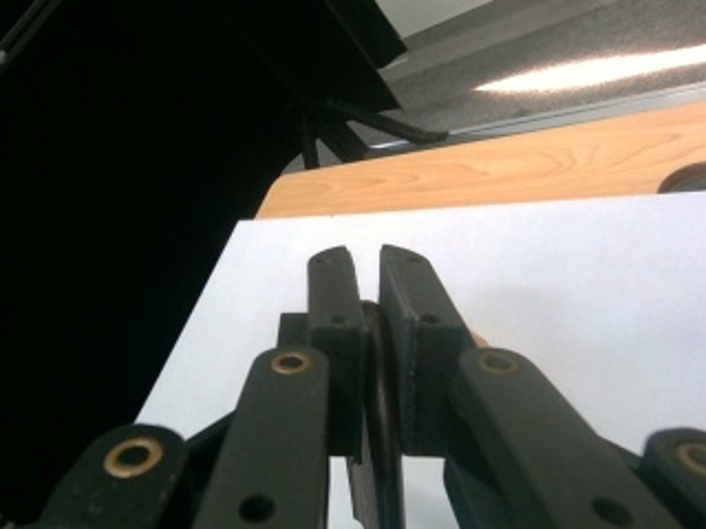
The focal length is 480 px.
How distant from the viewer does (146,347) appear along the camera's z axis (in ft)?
4.121

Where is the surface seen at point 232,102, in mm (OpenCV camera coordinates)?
(-364, -489, 1420)

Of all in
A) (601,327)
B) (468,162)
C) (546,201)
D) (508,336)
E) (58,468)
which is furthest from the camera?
(58,468)

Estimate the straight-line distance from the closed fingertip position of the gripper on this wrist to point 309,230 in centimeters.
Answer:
47.7

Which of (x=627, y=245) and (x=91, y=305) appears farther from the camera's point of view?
(x=91, y=305)

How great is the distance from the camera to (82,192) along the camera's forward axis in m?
1.119

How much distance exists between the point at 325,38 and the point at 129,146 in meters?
0.631

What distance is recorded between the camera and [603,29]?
1379 millimetres

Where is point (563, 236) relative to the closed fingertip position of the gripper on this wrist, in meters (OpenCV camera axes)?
(0.158, -0.029, 0.261)

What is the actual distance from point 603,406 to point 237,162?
132.6 centimetres

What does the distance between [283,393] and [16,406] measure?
1.259 meters

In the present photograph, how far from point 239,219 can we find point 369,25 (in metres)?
0.943

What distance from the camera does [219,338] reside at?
584mm

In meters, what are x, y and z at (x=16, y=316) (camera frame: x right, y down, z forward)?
(-0.757, 0.117, 1.020)

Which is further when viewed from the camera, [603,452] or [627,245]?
[627,245]

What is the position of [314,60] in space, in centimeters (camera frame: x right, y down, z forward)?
(-11.9, -62.0, 144.8)

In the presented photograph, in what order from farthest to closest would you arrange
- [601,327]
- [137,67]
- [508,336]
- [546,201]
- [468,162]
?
1. [137,67]
2. [468,162]
3. [546,201]
4. [508,336]
5. [601,327]

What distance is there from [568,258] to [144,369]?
1180 millimetres

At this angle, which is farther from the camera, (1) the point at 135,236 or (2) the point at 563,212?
(1) the point at 135,236

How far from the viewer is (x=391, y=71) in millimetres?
1945

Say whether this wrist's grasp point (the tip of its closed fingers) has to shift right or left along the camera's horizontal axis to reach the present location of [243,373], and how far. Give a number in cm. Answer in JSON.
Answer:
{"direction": "left", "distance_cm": 12.3}

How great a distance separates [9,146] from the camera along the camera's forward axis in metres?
0.996

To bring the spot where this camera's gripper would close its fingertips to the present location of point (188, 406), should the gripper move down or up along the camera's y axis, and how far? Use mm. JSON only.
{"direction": "down", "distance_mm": 160}

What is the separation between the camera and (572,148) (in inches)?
17.24

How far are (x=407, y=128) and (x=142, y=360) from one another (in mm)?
1057

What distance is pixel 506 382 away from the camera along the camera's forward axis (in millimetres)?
68

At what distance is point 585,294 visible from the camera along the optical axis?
0.342 meters
